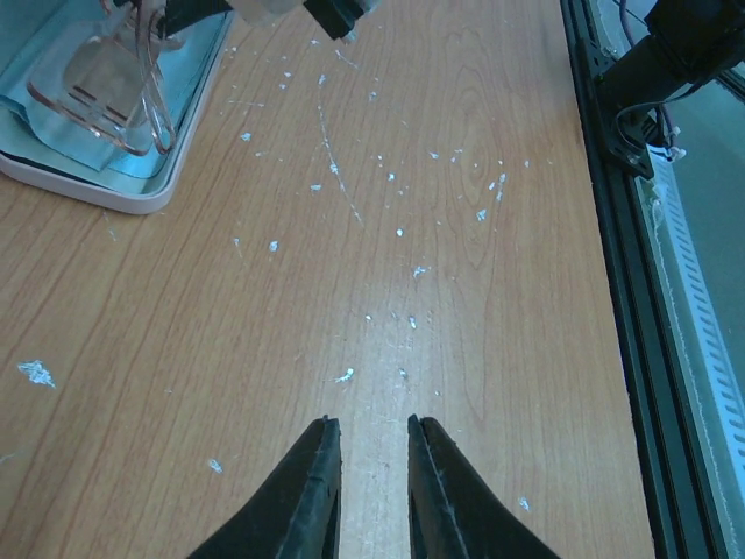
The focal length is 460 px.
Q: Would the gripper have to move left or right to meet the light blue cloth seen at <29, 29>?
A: left
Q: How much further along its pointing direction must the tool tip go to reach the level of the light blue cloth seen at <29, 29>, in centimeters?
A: 14.6
